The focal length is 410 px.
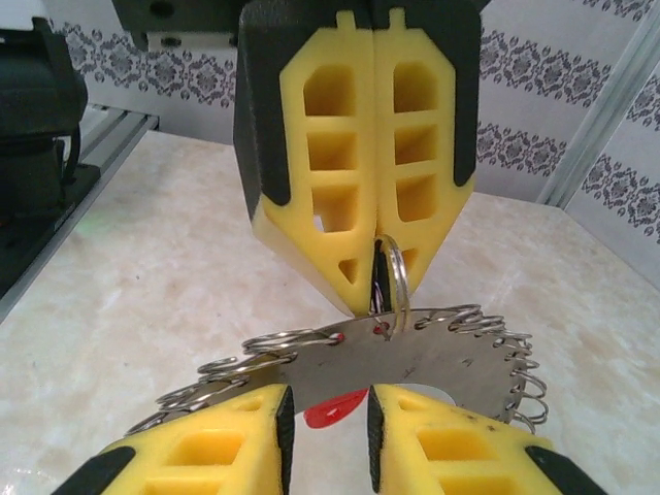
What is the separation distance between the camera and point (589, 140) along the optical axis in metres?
0.716

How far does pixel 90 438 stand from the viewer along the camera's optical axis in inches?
8.44

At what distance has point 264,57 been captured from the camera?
79 millimetres

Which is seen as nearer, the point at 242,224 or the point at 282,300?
the point at 282,300

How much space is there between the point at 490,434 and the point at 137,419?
0.729 feet

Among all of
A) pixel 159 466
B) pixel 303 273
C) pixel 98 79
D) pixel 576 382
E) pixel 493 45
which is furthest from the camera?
pixel 493 45

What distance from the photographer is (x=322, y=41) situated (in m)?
0.082

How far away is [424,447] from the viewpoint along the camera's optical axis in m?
0.072

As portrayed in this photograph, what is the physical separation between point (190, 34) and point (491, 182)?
738 mm

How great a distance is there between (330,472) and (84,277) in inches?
9.04

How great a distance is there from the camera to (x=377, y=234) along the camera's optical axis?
3.83 inches

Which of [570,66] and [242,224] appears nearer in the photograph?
[242,224]

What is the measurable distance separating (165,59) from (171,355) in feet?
1.574

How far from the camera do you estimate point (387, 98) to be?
0.090 m

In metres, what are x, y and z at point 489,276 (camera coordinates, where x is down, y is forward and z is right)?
(0.029, 0.462, 0.182)

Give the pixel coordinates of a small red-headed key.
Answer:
(332, 409)

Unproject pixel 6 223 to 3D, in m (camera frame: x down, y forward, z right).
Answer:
(-0.023, 0.324, -0.262)

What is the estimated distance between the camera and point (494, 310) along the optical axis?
40.9 centimetres
